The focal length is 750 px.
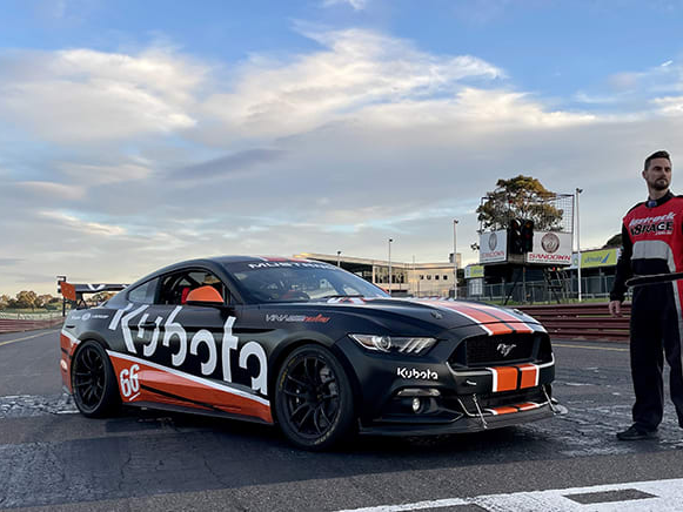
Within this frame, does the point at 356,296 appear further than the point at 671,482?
Yes

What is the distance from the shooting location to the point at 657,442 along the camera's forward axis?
189 inches

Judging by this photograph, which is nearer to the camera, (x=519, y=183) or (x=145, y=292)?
(x=145, y=292)

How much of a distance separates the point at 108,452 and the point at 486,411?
8.11ft

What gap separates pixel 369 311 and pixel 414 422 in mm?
752

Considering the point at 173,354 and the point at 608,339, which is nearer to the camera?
the point at 173,354

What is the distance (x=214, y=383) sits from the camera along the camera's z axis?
17.7 feet

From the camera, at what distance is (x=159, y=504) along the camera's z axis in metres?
3.68

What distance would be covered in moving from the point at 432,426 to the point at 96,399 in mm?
3432

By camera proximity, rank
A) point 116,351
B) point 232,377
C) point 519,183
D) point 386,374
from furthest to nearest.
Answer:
1. point 519,183
2. point 116,351
3. point 232,377
4. point 386,374

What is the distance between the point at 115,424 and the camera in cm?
617

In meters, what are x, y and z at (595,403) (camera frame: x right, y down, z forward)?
(2.27, 1.32, 6.59)

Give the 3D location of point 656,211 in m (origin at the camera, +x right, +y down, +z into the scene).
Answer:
(2.10, -0.29, 4.91)

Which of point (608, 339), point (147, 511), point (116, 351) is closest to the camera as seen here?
point (147, 511)

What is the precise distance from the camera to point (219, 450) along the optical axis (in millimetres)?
4919

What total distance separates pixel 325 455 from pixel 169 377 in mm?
1784

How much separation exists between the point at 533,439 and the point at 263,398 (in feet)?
5.91

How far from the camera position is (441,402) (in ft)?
14.3

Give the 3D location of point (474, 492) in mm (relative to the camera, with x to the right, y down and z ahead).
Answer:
(650, 1159, 3637)

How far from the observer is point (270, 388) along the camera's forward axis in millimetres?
4950

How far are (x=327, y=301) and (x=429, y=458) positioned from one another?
4.36ft

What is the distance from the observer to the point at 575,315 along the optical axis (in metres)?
18.8

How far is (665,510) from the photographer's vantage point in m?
3.26
